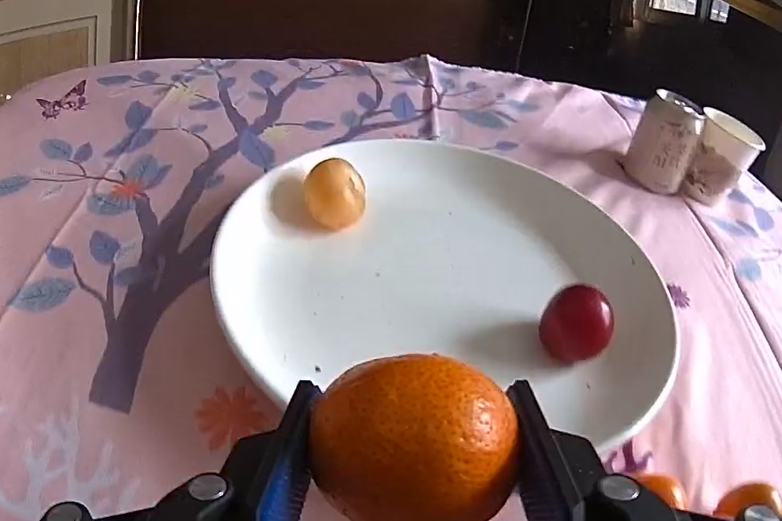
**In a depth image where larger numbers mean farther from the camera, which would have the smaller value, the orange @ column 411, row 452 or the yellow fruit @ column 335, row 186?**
the orange

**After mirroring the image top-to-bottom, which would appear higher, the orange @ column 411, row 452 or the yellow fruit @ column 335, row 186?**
the orange

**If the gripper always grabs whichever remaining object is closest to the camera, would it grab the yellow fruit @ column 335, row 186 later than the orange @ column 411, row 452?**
yes

